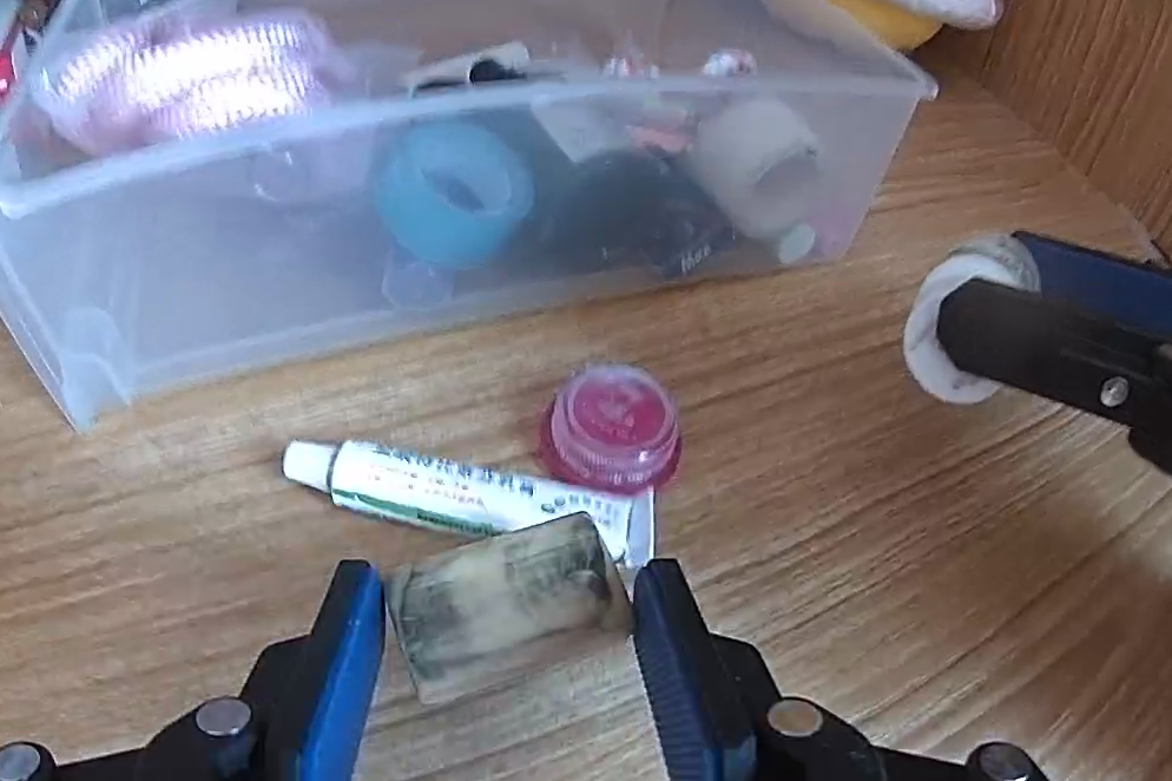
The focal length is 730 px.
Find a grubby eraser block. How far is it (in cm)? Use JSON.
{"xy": [505, 611], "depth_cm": 11.6}
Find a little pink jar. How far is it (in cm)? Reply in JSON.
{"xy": [610, 422], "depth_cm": 16.7}
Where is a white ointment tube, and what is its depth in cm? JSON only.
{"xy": [463, 486], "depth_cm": 15.0}
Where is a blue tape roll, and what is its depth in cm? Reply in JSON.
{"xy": [454, 199], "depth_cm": 16.4}
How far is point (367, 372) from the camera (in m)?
0.19
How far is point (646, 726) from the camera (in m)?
0.14
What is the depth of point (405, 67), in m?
0.29
